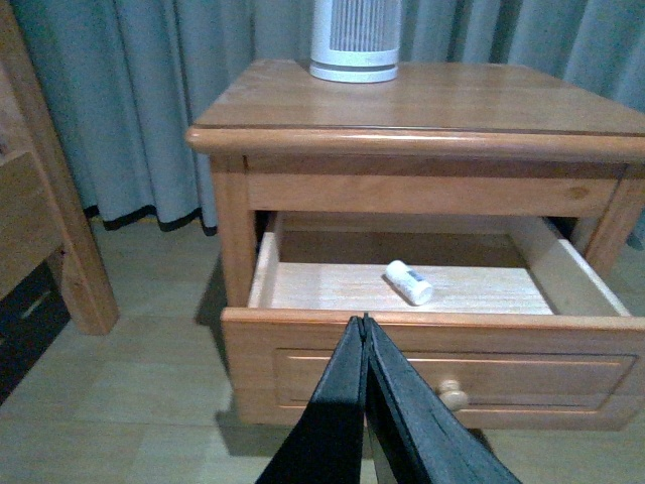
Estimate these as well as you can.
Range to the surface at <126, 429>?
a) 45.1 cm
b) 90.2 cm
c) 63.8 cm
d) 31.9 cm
c
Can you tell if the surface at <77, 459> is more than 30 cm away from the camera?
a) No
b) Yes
b
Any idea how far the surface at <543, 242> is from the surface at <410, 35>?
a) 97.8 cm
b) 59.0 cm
b
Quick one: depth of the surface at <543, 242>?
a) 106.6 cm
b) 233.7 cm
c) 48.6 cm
c
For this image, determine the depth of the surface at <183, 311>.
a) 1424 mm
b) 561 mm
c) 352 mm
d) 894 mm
d
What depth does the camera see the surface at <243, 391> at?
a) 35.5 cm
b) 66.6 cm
a
